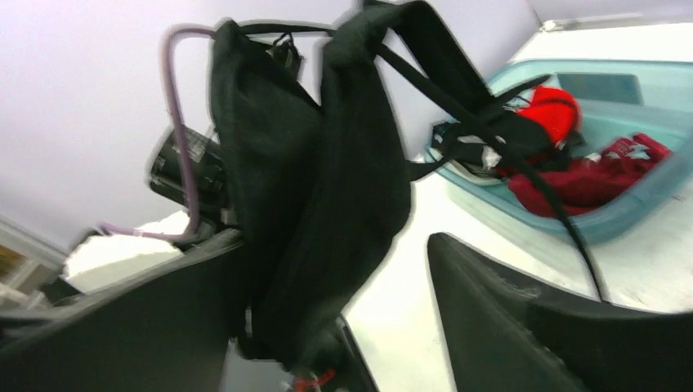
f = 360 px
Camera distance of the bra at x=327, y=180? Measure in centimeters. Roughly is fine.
13cm, roughly.
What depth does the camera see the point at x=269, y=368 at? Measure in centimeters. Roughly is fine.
64cm from the camera.
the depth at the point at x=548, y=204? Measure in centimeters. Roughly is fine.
39cm, roughly.
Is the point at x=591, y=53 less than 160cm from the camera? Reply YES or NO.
YES.
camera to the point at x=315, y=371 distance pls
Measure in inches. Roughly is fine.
22in from the camera.
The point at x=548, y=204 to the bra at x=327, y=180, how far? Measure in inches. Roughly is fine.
Just about 14in.
